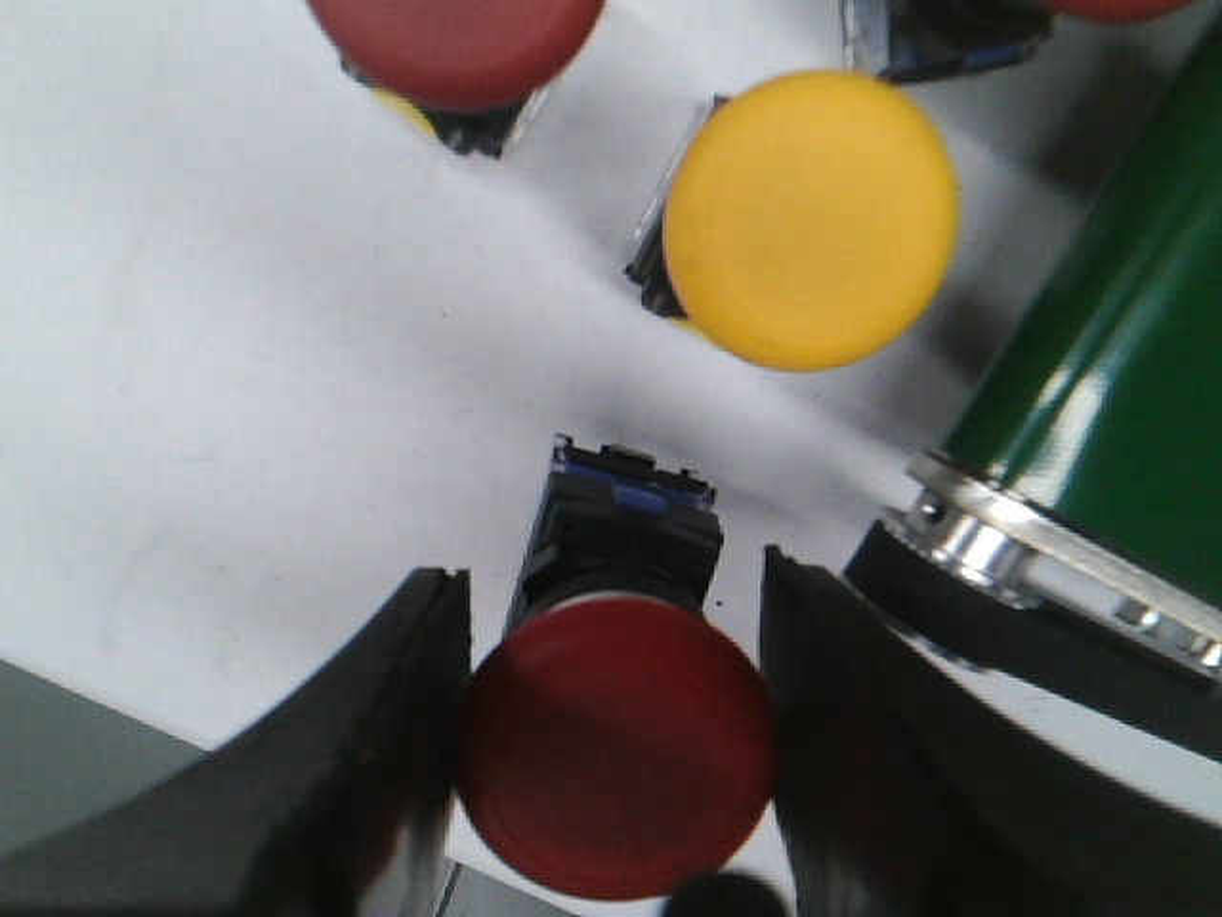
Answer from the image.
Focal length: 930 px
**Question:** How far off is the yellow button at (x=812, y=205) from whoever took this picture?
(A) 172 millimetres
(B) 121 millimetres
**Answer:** B

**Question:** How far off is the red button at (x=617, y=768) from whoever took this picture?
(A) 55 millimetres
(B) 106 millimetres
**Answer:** B

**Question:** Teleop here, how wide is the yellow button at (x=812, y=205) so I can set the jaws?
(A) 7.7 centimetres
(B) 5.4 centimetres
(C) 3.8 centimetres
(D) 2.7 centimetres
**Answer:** C

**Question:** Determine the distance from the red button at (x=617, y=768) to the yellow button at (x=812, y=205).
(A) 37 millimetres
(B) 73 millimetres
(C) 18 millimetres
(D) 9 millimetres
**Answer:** B

